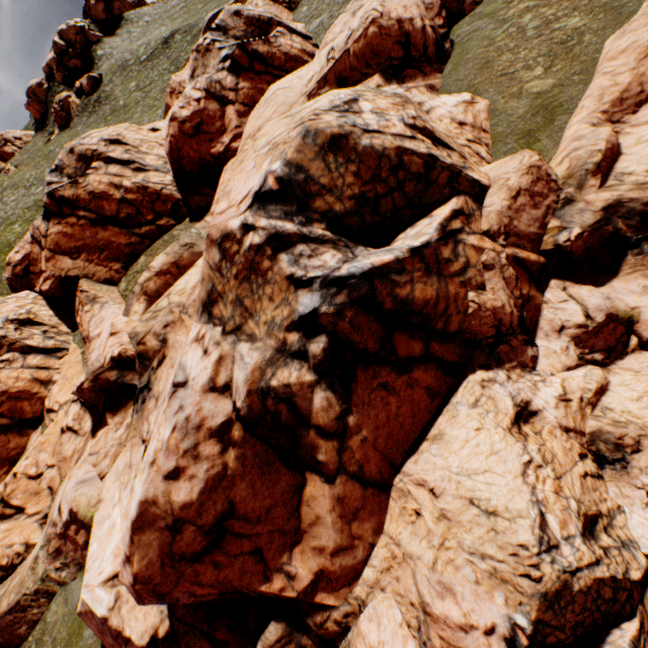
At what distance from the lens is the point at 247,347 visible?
325 inches

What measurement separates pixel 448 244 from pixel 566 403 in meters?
4.73

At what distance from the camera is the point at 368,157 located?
8.95 metres

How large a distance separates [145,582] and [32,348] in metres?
22.5

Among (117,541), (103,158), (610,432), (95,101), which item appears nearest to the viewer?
(610,432)

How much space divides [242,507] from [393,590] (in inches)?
150

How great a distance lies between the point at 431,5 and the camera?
17.3 metres

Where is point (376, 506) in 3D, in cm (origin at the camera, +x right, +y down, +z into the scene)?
(122, 426, 756)

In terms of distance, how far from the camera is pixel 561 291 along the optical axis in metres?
8.83

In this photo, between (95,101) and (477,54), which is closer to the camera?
(477,54)

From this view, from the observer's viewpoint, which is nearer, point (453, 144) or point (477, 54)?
point (453, 144)

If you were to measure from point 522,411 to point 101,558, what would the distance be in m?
14.2

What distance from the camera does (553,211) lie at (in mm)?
9289

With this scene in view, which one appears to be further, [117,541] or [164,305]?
[164,305]

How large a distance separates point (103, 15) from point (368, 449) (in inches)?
3534

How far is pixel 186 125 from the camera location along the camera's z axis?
2300 centimetres

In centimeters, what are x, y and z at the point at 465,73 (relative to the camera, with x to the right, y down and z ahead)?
(695, -1234, 1595)

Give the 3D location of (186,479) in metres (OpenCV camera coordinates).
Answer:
(-3.25, 3.68, 7.67)

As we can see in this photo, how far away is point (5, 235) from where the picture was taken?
135 feet

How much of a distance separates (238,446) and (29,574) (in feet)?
50.9

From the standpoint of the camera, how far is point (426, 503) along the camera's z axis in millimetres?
6707

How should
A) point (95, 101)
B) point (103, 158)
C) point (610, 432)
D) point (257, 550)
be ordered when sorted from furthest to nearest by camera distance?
point (95, 101) > point (103, 158) > point (257, 550) > point (610, 432)

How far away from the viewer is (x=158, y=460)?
7629 mm
